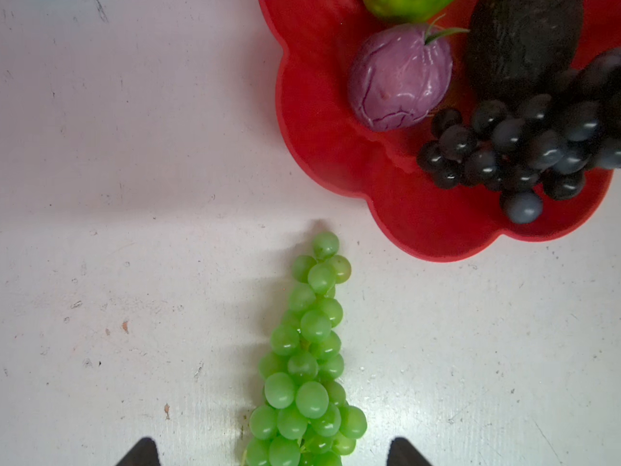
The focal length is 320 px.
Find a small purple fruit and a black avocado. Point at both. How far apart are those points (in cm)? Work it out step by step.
Small purple fruit: at (401, 66), depth ≈ 17.9 cm
Black avocado: at (523, 38), depth ≈ 18.9 cm
Offset across the image ≈ 7.9 cm
Depth offset = 18.9 − 17.9 = 1.0 cm
Distance = √(offset across the image² + depth offset²) = √(7.9² + 1.0²) = 8.0 cm
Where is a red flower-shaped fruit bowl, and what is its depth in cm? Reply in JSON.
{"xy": [440, 224], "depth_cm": 20.6}
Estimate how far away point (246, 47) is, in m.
0.22
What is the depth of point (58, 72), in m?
0.21
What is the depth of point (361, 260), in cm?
23.7
